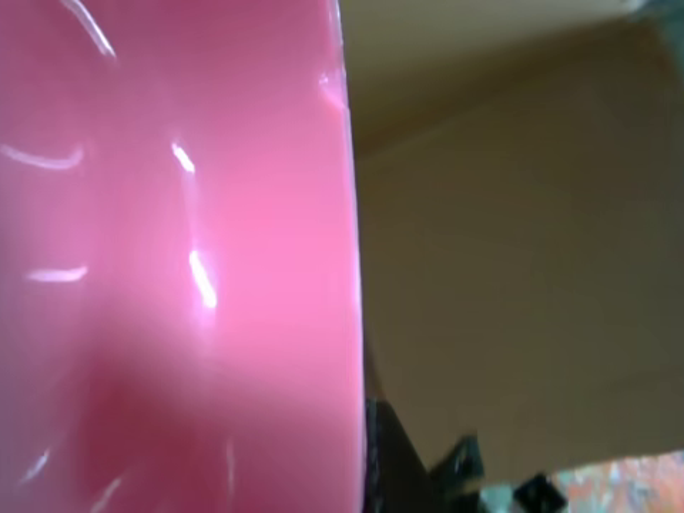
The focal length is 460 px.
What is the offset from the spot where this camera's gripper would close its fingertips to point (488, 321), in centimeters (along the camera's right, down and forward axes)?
(30.0, 10.0, 85.0)

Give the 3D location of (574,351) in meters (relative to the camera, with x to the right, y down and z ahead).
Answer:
(0.454, 0.185, 0.874)

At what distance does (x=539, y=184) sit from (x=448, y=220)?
19.7 cm

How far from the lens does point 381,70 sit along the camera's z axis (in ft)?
2.628

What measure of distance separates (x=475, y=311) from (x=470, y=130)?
0.386 meters

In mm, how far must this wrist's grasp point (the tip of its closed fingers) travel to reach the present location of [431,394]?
956

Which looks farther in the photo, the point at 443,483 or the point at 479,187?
the point at 479,187

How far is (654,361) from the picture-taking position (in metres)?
0.822

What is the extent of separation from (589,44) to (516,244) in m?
0.416

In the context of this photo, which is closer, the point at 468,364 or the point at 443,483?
the point at 443,483

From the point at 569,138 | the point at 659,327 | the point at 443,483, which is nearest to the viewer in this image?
the point at 443,483

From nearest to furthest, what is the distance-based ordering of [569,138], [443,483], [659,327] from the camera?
[443,483] → [659,327] → [569,138]

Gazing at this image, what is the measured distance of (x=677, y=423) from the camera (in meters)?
0.808

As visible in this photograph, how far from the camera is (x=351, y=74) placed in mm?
786

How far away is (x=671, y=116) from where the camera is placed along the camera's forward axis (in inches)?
32.46

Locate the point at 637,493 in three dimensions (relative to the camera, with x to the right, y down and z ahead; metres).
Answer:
(1.354, 1.087, 2.026)

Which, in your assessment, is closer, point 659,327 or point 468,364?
point 659,327

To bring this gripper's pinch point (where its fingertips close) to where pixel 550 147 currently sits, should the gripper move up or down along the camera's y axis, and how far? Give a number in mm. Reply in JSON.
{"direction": "up", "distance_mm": 254}

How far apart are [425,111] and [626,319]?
573mm

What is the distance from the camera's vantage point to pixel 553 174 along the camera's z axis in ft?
2.971

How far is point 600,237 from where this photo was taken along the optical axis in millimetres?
865

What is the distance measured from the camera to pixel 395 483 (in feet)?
0.204

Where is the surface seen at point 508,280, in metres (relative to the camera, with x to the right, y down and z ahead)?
(0.341, 0.048, 0.932)

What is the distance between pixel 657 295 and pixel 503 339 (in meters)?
0.292

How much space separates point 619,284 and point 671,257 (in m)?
0.102

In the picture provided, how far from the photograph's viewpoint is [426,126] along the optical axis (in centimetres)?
100.1
